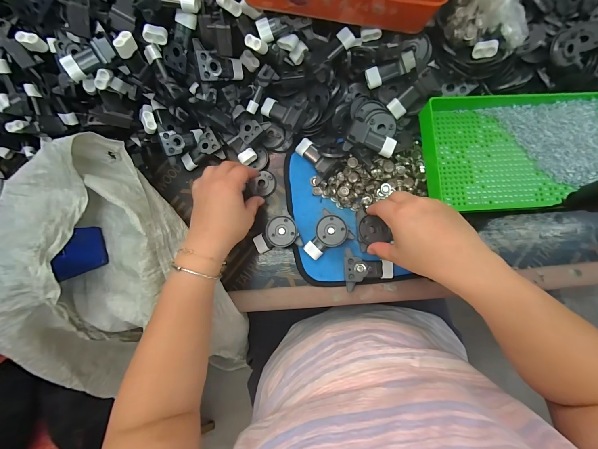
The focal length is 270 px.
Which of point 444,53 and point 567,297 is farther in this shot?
point 567,297

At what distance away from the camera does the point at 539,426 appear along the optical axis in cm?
23.9

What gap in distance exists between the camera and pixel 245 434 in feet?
0.920

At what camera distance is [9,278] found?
0.335m

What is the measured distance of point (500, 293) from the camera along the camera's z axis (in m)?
0.245

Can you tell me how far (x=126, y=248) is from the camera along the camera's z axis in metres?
0.411

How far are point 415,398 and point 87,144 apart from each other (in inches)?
19.34

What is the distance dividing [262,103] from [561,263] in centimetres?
47.1

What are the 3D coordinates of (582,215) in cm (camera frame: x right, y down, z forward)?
(38.7, -1.3, 36.5)

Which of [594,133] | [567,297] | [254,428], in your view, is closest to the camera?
[254,428]

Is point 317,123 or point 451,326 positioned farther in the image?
point 451,326

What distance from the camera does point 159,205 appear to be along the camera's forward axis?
375mm

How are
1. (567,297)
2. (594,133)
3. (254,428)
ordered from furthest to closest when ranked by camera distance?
(567,297)
(594,133)
(254,428)

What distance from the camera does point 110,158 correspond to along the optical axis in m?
0.385

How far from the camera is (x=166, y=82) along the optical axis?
1.134 ft

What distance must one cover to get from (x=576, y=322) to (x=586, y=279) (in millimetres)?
149

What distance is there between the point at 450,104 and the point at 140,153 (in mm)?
453

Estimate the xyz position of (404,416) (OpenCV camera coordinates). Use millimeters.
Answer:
(94, 172, 240)

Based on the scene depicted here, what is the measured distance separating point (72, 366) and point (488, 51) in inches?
29.52

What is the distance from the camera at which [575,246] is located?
36.6 centimetres

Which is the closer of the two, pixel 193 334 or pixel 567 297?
pixel 193 334

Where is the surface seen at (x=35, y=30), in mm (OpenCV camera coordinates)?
(-333, -245, 338)

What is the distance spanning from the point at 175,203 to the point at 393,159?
33.2 cm
